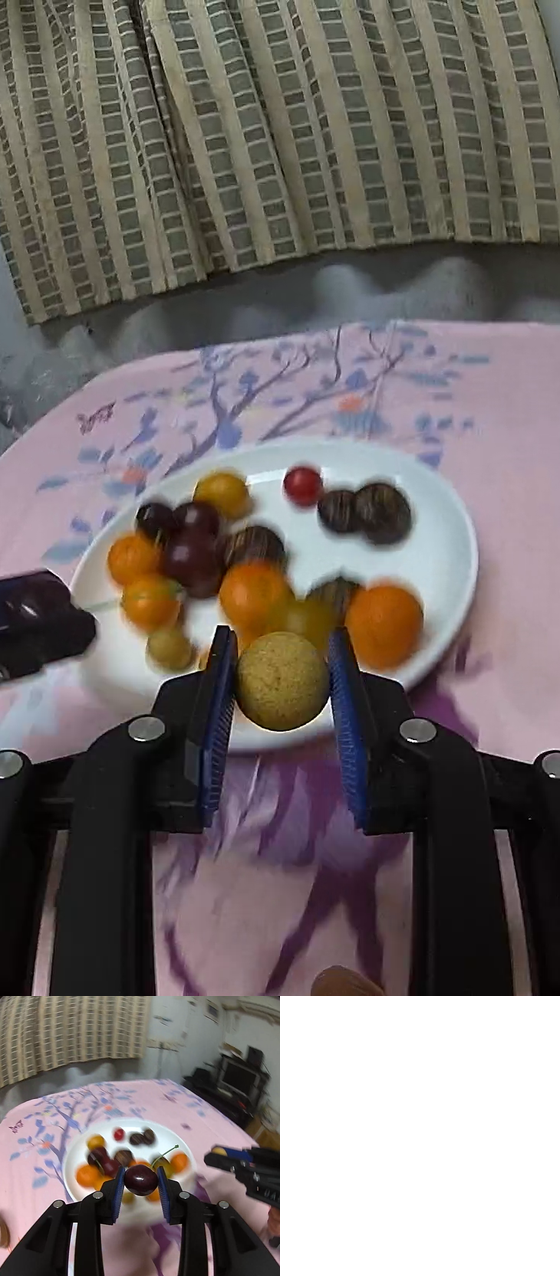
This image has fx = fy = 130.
The estimated distance from the spot at (85, 1127) to the white oval plate located at (177, 1138) is 0.244 metres.
From where the picture was taken, the white oval plate located at (177, 1138) is about 0.300 metres away.
Going straight from the monitor located at (241, 1079) to the dark red cherry located at (141, 1183) covers 1.540 metres.
The z-distance from the camera to the monitor located at (241, 1079) is 1.000 metres.
distance from the spot at (115, 1248) to the spot at (77, 1215) is roughly 0.147 metres
The spot at (115, 1248) and the dark red cherry located at (141, 1183) differ in depth, and the closer of them is the dark red cherry located at (141, 1183).
The estimated depth of the spot at (214, 1173) from the camera is 0.261 metres.
The direct distance between the spot at (27, 1134) and the spot at (214, 1173) works out to 0.521 metres.
